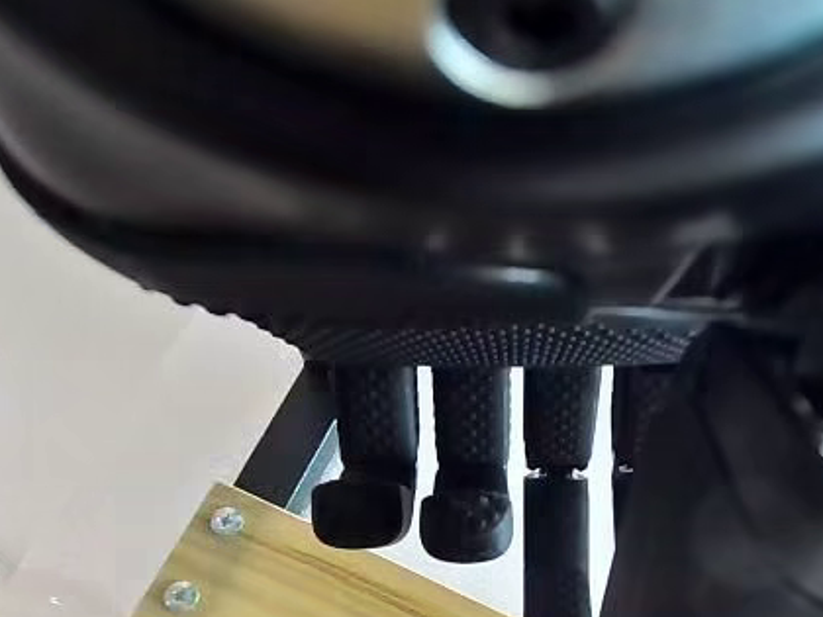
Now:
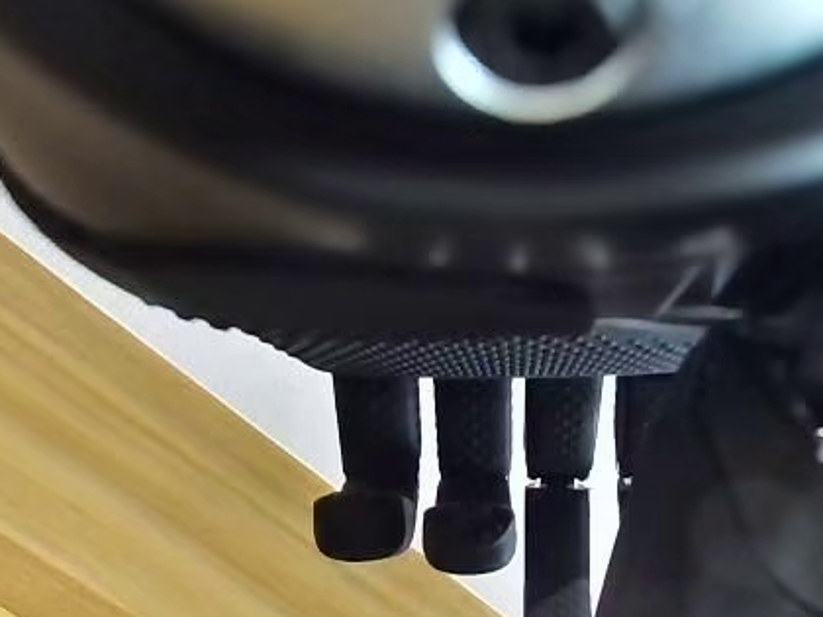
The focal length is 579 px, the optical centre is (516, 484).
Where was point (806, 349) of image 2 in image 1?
on the gripper
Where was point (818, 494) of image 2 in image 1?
on the gripper
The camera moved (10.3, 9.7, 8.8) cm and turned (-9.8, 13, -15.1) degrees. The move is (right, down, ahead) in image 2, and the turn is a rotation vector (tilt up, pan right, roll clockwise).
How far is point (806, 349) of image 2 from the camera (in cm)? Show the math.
In image 1: it moves with the camera, so can't triangulate
Estimated depth ~ 5.1 cm
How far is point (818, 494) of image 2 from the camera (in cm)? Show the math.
In image 1: it moves with the camera, so can't triangulate
Estimated depth ~ 4.7 cm
